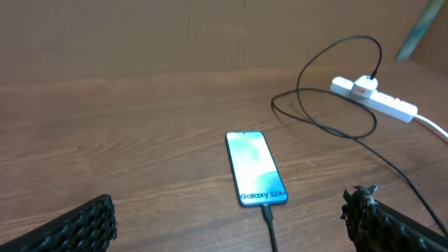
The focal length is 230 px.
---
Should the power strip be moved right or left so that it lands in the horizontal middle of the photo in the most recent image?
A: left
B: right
A
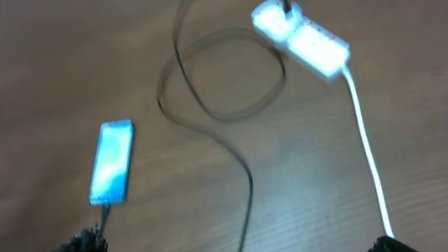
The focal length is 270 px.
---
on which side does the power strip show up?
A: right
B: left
A
